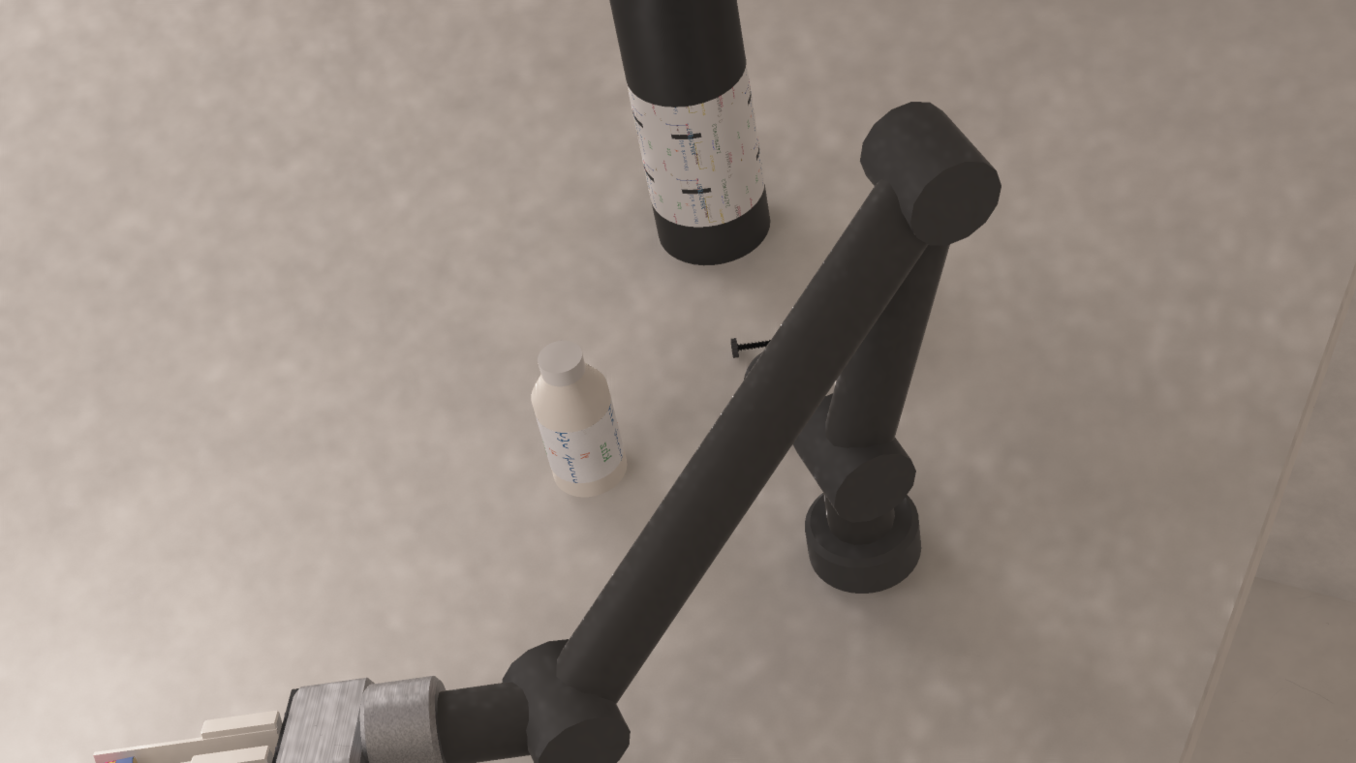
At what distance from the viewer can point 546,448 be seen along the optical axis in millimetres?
1384

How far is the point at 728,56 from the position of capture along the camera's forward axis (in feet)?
4.664

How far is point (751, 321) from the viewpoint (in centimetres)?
149.6

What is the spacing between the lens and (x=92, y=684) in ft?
4.437

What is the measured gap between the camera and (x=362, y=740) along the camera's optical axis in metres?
1.138

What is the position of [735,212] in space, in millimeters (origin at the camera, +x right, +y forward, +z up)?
(43, 1513, 126)

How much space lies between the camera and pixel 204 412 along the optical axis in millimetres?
1515

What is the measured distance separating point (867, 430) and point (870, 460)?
0.018 m

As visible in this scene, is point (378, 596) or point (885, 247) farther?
point (378, 596)

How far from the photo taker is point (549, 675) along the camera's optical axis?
3.765ft

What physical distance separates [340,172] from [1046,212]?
1.913 feet

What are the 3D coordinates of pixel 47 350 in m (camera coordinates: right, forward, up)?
(-0.494, 1.588, 0.024)

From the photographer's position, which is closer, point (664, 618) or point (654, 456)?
point (664, 618)

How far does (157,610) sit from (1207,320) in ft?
2.489

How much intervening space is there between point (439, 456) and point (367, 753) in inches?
13.75

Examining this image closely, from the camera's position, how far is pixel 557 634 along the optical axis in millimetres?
1324

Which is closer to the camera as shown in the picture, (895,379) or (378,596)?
(895,379)
